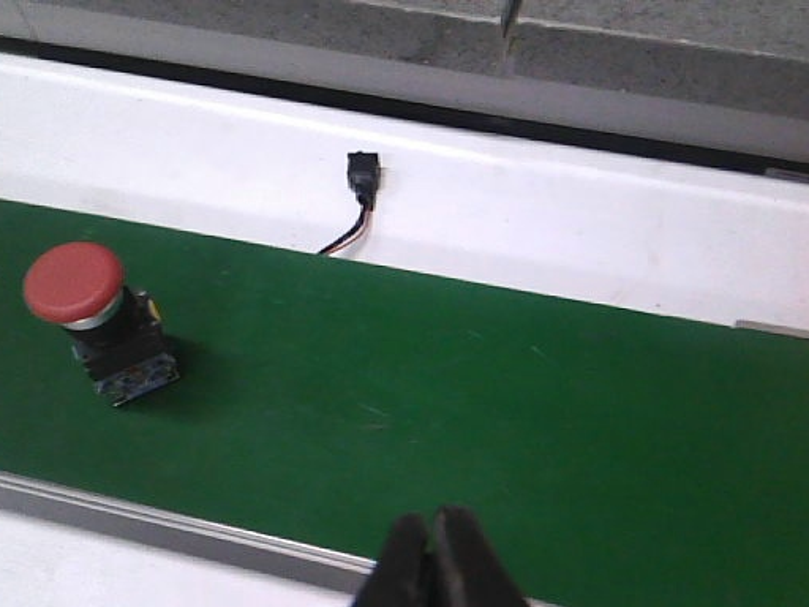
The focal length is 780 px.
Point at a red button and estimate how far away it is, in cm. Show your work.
Position in the image: (76, 277)
Edge pixels: (38, 316), (106, 248)
Apparent size = sqrt((106 - 38)**2 + (316 - 248)**2) = 96 px
Physical size ~ 3.6 cm
Distance = focal length * physical size / apparent size = 780 * 3.6 / 96 = 29.2 cm
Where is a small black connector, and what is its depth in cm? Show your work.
Position in the image: (364, 165)
Edge pixels: (364, 152), (364, 207)
Apparent size = 207 - 152 = 55 px
Physical size ~ 3.7 cm
Distance = focal length * physical size / apparent size = 780 * 3.7 / 55 = 52.5 cm
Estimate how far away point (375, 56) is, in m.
0.497
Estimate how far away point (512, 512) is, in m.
0.330
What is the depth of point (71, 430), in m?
0.358
